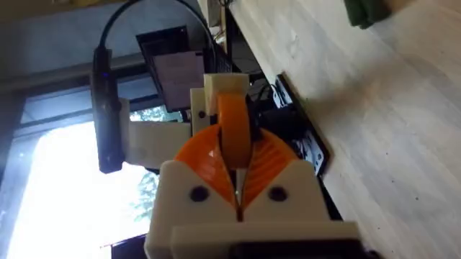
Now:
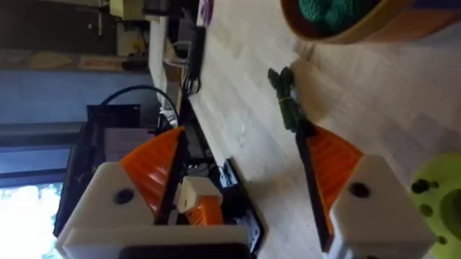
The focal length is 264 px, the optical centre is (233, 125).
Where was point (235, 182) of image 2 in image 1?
[290, 101]
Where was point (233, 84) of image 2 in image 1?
out of view
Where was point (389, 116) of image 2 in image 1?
out of view
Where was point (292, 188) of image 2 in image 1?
[364, 106]
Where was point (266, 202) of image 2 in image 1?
[330, 123]
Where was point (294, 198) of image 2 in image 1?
[367, 118]
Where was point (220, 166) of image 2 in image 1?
[272, 84]
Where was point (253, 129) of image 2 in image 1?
[306, 34]
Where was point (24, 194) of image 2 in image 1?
hidden
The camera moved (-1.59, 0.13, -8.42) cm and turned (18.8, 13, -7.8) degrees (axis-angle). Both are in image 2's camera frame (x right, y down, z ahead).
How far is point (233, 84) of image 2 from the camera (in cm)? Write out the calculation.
In image 1: out of view, so can't triangulate
Depth ≈ 62.1 cm
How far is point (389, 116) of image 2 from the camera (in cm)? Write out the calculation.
In image 1: out of view, so can't triangulate
Depth ≈ 26.8 cm
